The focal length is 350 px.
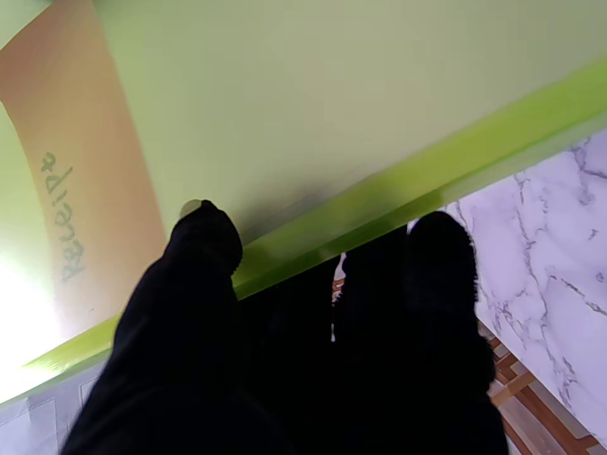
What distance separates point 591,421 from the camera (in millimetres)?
312

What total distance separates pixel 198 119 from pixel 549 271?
0.920 feet

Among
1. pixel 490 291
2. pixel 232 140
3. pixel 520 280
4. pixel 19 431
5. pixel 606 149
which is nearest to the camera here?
pixel 232 140

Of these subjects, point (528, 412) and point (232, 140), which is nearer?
point (232, 140)

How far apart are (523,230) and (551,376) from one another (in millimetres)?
157

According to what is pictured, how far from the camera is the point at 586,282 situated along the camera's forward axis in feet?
0.83

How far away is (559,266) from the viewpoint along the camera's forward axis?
269 mm

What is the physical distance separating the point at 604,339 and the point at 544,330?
0.177 ft

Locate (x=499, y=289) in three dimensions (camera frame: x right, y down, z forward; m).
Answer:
(0.188, 0.061, 0.347)

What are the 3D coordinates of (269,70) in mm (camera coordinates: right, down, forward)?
(-15, -66, 147)

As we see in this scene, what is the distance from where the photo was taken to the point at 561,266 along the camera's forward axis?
0.876 ft

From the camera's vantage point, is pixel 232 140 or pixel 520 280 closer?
pixel 232 140

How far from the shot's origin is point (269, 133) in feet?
0.47

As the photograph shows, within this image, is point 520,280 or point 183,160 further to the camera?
point 520,280

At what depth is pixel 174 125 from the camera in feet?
0.51

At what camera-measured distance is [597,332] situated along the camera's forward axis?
264mm

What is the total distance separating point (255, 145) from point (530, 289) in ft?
0.93

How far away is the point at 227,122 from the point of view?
0.491ft

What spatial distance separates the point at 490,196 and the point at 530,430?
12.78 inches

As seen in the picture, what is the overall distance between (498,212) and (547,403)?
297 mm

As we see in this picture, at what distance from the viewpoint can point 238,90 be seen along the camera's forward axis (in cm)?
15.0

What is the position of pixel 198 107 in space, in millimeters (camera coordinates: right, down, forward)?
(-47, -54, 154)

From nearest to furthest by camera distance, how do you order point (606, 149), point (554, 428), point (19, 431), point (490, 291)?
1. point (606, 149)
2. point (490, 291)
3. point (554, 428)
4. point (19, 431)
